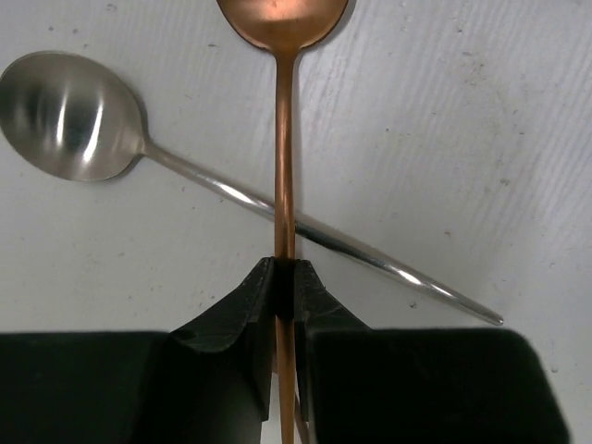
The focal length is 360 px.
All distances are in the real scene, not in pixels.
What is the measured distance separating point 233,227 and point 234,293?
5.3cm

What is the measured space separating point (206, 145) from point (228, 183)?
0.018 metres

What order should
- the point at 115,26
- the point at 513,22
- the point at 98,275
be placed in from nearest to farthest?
the point at 513,22 → the point at 115,26 → the point at 98,275

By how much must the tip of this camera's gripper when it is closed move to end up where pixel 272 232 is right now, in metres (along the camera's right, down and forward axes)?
(-0.005, -0.014, 0.001)

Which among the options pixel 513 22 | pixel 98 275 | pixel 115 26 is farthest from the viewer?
pixel 98 275

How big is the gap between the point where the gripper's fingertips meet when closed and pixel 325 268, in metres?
0.017

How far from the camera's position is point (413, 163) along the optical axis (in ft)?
0.443

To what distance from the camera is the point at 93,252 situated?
16.7cm

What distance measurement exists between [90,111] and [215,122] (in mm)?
46

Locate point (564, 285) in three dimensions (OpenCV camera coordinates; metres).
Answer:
(0.102, 0.022, 0.137)

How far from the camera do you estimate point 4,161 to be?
16.3 cm

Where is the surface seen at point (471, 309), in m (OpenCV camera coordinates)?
(0.069, 0.033, 0.144)

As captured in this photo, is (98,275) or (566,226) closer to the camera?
(566,226)

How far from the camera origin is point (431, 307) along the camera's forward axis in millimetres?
147

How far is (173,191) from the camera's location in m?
0.153

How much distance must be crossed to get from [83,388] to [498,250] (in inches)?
5.63

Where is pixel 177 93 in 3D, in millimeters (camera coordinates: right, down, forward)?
(-48, -53, 143)

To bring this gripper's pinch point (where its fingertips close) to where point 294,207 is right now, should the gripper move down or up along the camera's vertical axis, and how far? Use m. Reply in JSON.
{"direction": "up", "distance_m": 0.024}

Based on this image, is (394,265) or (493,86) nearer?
(493,86)

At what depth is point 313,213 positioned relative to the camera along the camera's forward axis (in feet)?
0.478

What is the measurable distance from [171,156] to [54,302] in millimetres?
100

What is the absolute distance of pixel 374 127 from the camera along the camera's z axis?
13.4 centimetres

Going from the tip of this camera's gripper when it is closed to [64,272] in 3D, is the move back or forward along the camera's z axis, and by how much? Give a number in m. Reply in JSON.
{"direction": "forward", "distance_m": 0.022}

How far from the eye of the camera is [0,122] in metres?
0.132

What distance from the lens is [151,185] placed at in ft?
0.505

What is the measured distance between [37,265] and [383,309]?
0.164m
